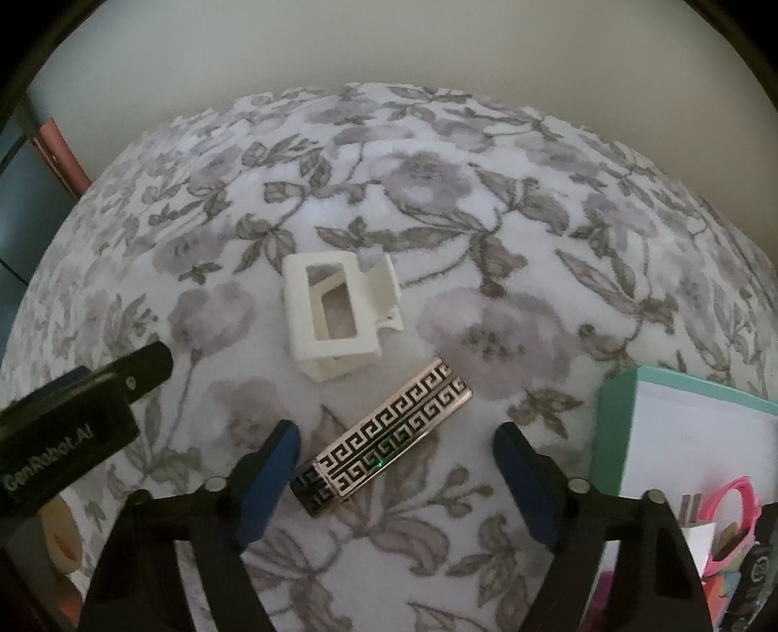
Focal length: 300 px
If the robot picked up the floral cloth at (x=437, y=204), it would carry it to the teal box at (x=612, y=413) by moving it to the right in the frame.
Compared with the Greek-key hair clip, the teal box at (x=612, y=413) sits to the right in the photo.
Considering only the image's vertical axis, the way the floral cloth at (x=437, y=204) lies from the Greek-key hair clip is up.
